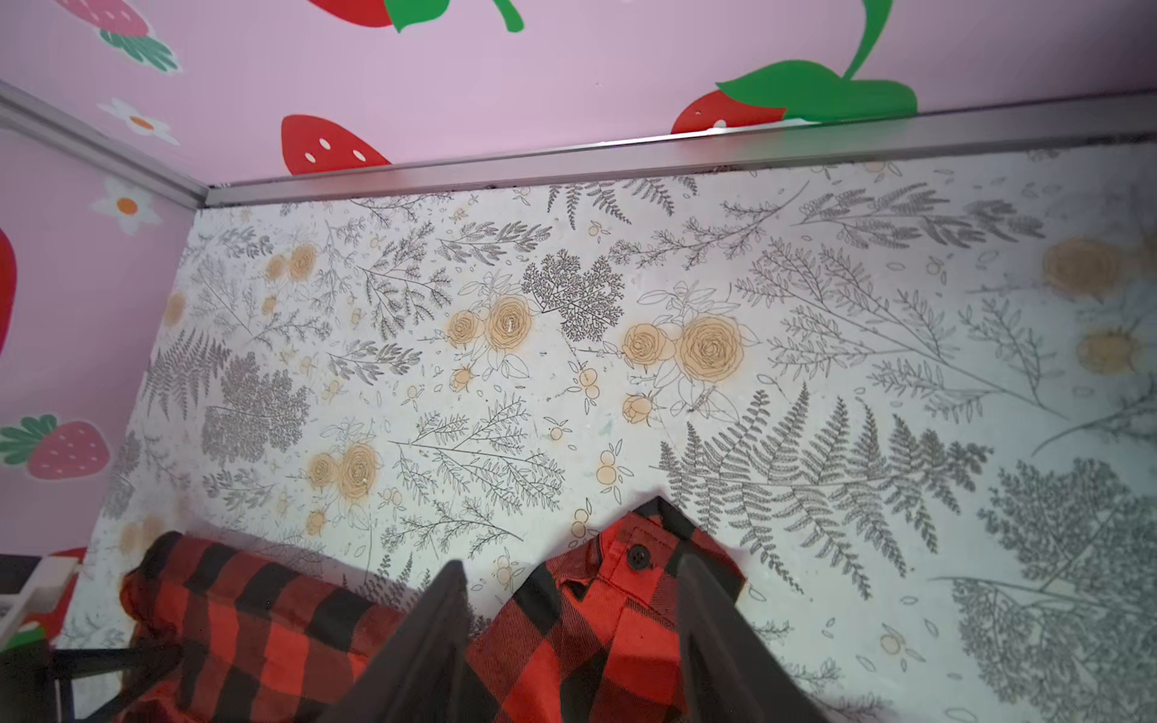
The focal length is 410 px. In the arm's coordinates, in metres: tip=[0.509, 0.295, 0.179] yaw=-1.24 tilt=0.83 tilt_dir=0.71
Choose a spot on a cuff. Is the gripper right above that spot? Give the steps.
Cuff: at (636, 555)
Where the gripper would land: (668, 521)
Error right in the image ≈ -0.018 m
Error up in the image ≈ -0.016 m
Image right, in the arm's axes = (cos(yaw), sin(yaw)) = (cos(-1.24), sin(-1.24)) = (0.325, -0.946)
Image up, in the arm's axes = (-sin(yaw), cos(yaw)) = (0.946, 0.325)
Move = error right × image right + error up × image up = -0.018 × (0.325, -0.946) + (-0.016) × (0.946, 0.325) = (-0.021, 0.012) m
Target = tip + move = (0.509, 0.295) + (-0.021, 0.012) = (0.488, 0.307) m
Length of the move = √((-0.021)² + 0.012²) = 0.024 m
Lined up (within 0.02 m)? 0.024 ≥ 0.02, so no
